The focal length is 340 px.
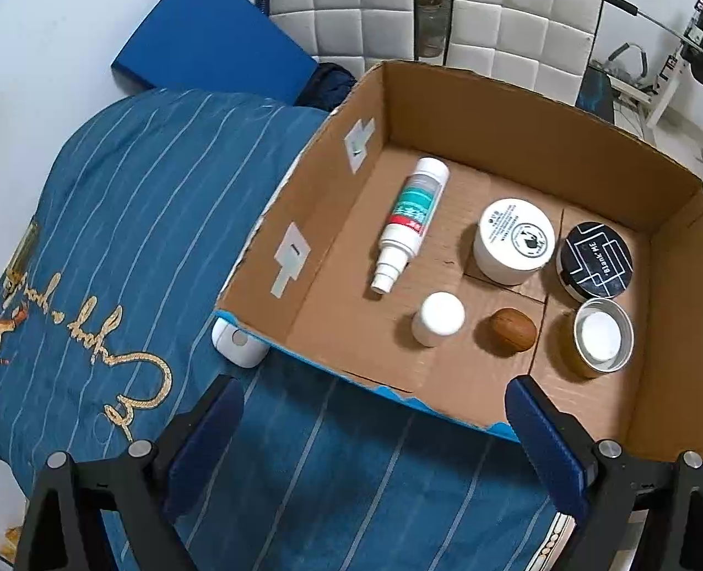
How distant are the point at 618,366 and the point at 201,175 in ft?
1.526

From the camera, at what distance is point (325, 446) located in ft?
0.811

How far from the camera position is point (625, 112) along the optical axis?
125.6cm

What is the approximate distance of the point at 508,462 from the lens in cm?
22.1

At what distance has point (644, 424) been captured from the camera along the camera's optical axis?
7.39 inches

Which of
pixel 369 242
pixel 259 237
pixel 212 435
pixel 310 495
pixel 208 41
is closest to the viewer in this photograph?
pixel 212 435

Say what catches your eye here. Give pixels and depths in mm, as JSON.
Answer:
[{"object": "open cardboard box", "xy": [480, 110], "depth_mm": 256}, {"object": "blue striped cloth", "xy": [139, 215], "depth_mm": 352}, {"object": "small white bottle", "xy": [439, 319], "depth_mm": 227}, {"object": "black round tin", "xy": [595, 260], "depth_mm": 237}, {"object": "silver-lidded amber jar", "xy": [603, 337], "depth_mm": 217}, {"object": "white jar", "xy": [514, 239], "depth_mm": 250}]

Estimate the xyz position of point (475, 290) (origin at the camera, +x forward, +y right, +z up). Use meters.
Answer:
(0.277, 0.106, -0.004)

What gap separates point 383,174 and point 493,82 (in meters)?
0.144

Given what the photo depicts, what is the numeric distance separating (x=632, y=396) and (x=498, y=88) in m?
0.298

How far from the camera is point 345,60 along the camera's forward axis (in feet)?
2.449

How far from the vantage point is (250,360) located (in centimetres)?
27.0

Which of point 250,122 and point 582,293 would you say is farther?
point 250,122

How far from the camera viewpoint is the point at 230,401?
0.100 metres

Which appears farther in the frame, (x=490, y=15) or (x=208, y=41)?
(x=490, y=15)

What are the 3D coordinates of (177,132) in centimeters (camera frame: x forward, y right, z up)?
(38.6, -24.3, 20.7)

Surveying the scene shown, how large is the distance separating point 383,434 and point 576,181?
292mm

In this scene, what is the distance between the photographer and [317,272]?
29.7 centimetres
